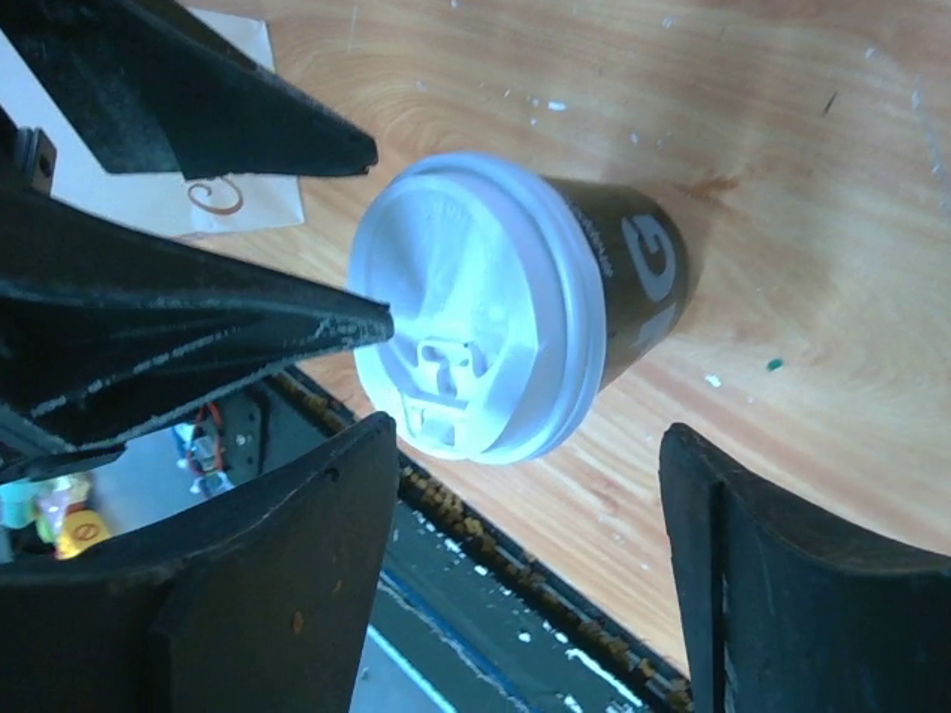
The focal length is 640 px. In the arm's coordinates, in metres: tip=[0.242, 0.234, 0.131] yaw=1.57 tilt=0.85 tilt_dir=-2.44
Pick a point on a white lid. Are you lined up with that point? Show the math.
White lid: pixel (477, 377)
Spot straight below the gripper: (572, 405)
Gap right in the image ≈ -0.026 m
Gap up in the image ≈ 0.005 m
Image right, in the arm's axes = (cos(yaw), sin(yaw)) = (cos(1.57), sin(1.57)) = (0.001, 1.000)
Image up, in the arm's axes = (-sin(yaw), cos(yaw)) = (-1.000, 0.001)
Move = gap right · image right + gap up · image up = -0.026 · (0.001, 1.000) + 0.005 · (-1.000, 0.001) = (-0.005, -0.026) m
New position = tip + move = (0.242, 0.234) + (-0.005, -0.026) = (0.237, 0.208) m
Distance to move = √((-0.005)² + (-0.026)²) = 0.026 m
Lined up (within 0.02 m)? 0.026 ≥ 0.02, so no
